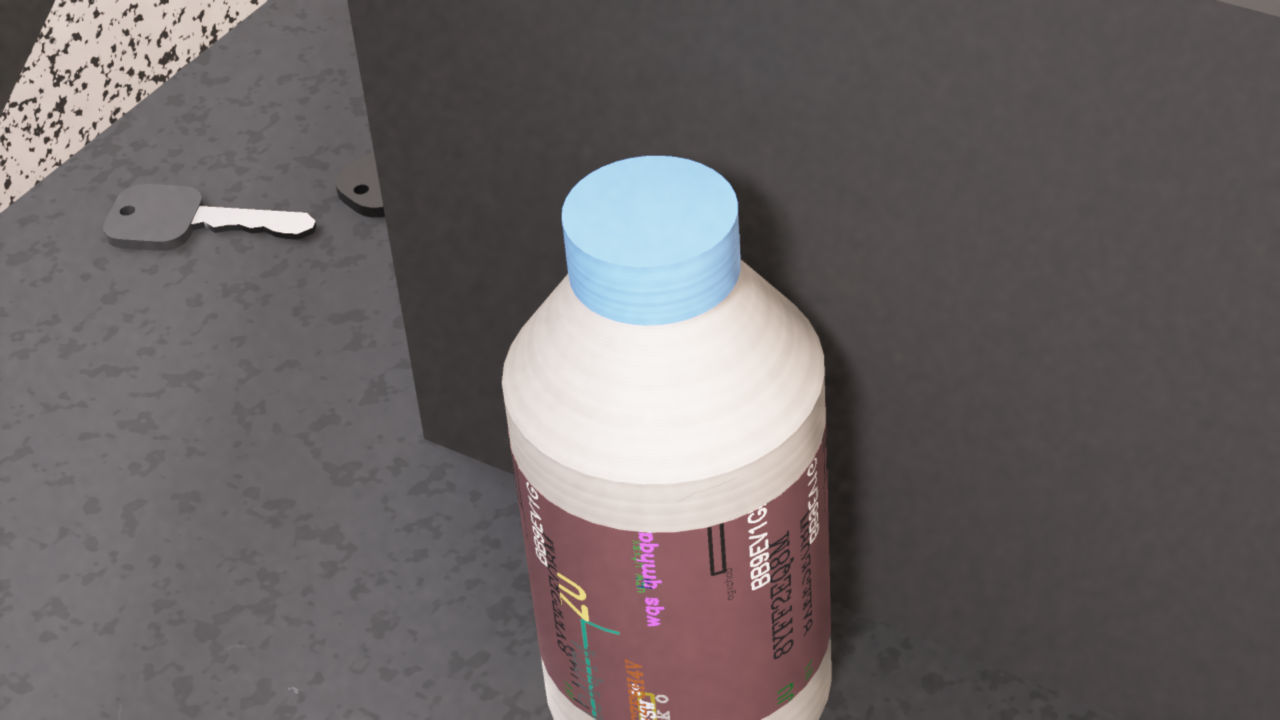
- the bottle near (671, 463)-the key near (185, 213) closer to camera: the bottle
- the bottle near (671, 463) / the key near (185, 213) distance: 23.5 cm
- estimated depth of the surface at (913, 267): 44.2 cm
- lens-to-surface at (390, 308) distance: 59.4 cm
- the surface at (1039, 569) z-depth: 47.4 cm
- the surface at (1063, 462) distance from the surface at (1039, 569): 3.1 cm
